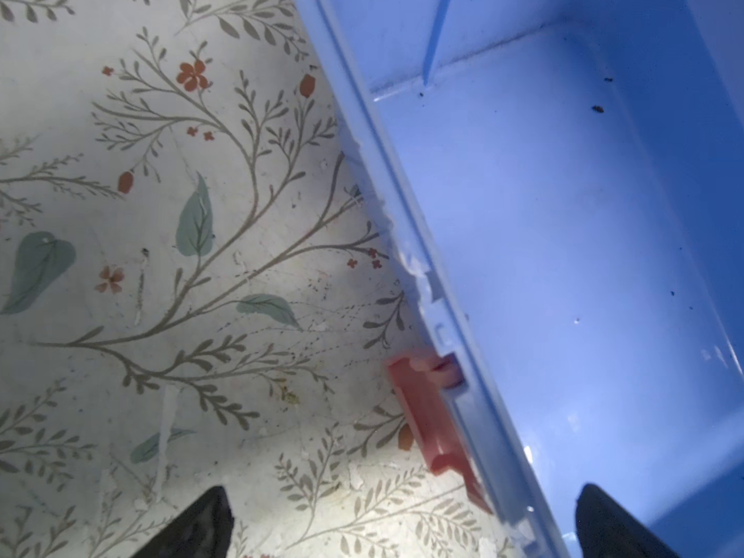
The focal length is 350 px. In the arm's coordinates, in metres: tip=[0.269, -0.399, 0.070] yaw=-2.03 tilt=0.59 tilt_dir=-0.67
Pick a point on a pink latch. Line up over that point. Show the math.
Pink latch: pixel (440, 440)
Going straight down, the gripper lands at: (379, 448)
Gap right in the picture ~ 0.026 m
Gap up in the picture ~ 0.003 m
Picture right, in the arm's axes = (cos(yaw), sin(yaw)) = (cos(-2.03), sin(-2.03)) = (-0.443, -0.896)
Picture up, in the arm's axes = (-sin(yaw), cos(yaw)) = (0.896, -0.443)
Move = gap right * picture right + gap up * picture up = 0.026 * (-0.443, -0.896) + 0.003 * (0.896, -0.443) = (-0.009, -0.025) m
Target = tip + move = (0.269, -0.399) + (-0.009, -0.025) = (0.260, -0.424) m
Length of the move = sqrt((-0.009)**2 + (-0.025)**2) = 0.027 m
Lined up before moving (within 0.02 m)? 0.027 >= 0.02, so no
